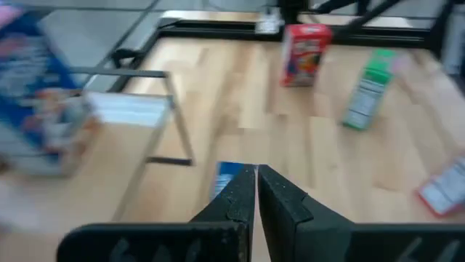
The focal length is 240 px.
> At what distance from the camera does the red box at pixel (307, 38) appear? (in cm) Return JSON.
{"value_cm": 43.0}
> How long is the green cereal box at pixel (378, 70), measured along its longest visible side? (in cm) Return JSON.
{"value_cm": 13.5}
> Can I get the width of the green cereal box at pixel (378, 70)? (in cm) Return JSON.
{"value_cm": 3.9}
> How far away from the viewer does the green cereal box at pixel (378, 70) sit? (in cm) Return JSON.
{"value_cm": 34.6}
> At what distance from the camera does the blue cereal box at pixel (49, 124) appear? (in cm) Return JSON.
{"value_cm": 18.7}
